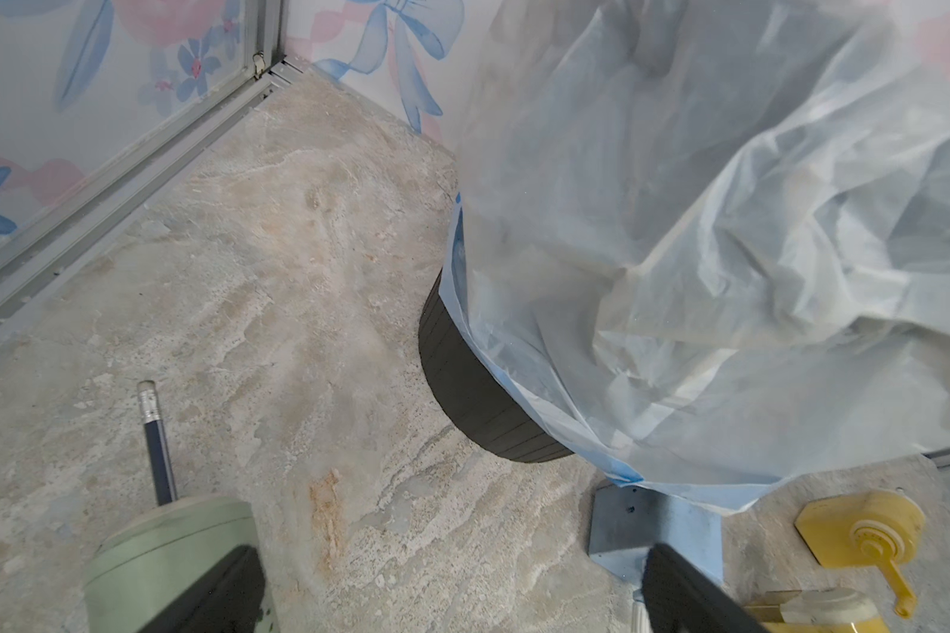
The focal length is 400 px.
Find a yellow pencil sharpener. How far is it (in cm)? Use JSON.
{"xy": [858, 530], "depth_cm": 38.0}
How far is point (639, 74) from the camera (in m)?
0.126
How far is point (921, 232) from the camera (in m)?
0.091
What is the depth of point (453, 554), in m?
0.269
